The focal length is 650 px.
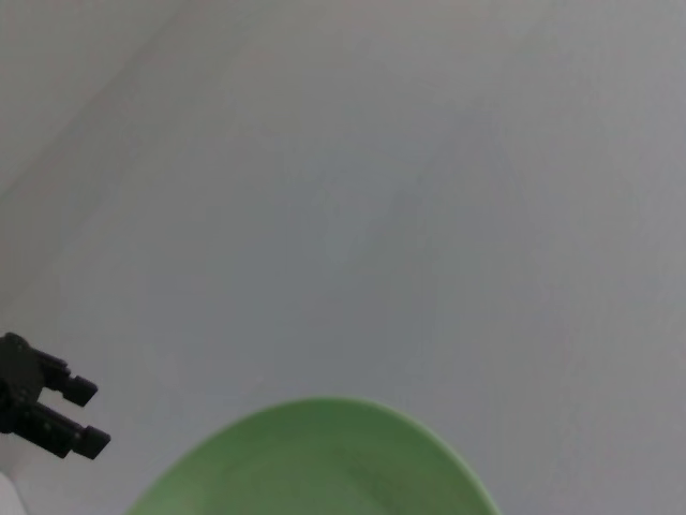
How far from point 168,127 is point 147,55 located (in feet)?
0.542

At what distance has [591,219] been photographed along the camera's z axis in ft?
1.968

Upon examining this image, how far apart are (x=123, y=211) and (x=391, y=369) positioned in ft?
1.587

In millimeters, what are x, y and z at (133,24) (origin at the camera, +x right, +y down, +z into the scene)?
(-312, -338, 944)

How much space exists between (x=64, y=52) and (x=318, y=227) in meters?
0.476

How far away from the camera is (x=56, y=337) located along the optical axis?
34.38 inches

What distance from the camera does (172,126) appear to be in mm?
930

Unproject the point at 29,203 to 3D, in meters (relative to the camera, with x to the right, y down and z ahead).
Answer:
(-0.498, -0.086, 1.017)

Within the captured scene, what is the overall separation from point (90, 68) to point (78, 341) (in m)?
0.405

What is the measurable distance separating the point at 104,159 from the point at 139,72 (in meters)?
0.151

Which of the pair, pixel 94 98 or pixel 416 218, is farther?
pixel 94 98

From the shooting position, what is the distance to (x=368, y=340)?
2.140 ft

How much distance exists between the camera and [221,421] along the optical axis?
0.700m

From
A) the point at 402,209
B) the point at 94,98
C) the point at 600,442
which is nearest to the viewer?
the point at 600,442

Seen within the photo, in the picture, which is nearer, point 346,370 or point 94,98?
point 346,370

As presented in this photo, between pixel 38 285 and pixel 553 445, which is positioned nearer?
pixel 553 445

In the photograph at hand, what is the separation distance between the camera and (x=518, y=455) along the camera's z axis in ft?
1.752

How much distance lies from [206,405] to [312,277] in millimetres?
184

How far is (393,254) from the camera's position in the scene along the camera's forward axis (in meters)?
0.682

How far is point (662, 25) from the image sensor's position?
2.134 feet

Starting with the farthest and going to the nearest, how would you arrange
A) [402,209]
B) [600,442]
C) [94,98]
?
[94,98] → [402,209] → [600,442]

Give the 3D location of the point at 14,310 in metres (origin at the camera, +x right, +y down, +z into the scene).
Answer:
(-0.477, 0.073, 0.931)

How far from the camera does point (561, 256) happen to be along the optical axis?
598 mm
